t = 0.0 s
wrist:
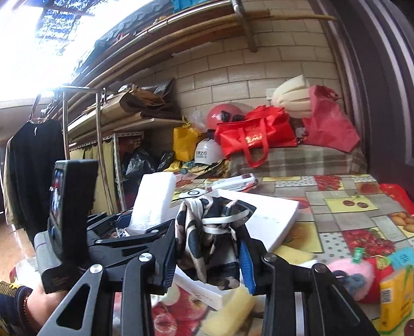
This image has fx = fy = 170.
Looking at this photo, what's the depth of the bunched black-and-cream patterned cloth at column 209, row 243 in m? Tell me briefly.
It's about 0.093 m away.

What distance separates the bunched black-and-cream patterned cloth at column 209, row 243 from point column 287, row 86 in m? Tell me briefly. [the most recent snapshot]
Close to 0.906 m.

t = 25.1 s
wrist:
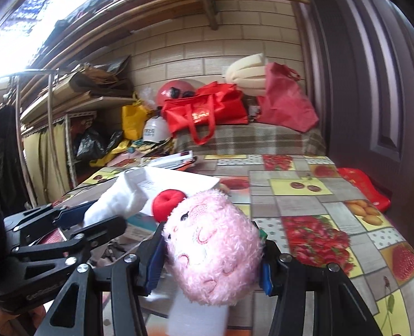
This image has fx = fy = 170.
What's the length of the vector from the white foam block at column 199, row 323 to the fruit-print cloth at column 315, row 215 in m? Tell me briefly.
Best guess: 0.273 m.

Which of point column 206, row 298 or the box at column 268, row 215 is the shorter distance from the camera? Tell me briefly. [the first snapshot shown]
Closer: point column 206, row 298

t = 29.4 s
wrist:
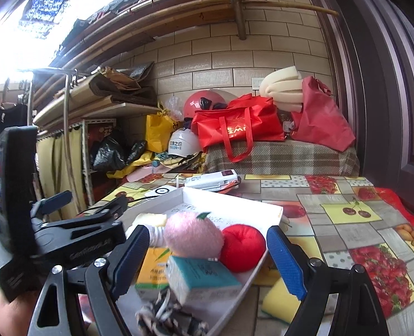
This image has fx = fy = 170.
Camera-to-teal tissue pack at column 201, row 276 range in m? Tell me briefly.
Maybe 0.135 m.

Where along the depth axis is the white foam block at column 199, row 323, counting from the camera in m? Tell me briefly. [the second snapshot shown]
Around 0.099 m.

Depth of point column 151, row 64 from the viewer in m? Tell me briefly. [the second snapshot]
Looks like 1.044 m.

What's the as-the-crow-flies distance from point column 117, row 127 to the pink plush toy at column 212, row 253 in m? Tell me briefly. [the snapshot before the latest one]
I'd say 1.334 m.

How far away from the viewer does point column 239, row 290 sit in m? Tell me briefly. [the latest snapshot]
Somewhere near 0.146 m.

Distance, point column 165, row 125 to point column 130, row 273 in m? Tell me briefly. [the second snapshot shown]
Approximately 0.937 m.

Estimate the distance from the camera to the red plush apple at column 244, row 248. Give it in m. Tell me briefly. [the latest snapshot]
Approximately 0.182 m.

